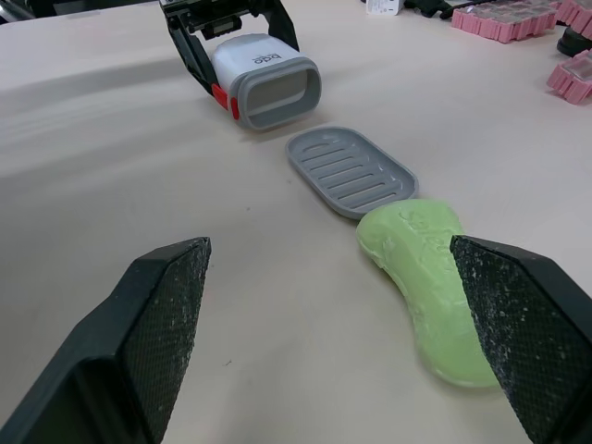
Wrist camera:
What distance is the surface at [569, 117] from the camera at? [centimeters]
approximately 26.2 cm
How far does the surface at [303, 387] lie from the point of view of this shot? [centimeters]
approximately 12.1 cm
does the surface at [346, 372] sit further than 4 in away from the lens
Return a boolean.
true
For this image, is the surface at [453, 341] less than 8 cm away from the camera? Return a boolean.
false
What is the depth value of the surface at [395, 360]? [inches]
approximately 5.0 in
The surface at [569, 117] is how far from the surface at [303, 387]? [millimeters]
approximately 275 mm
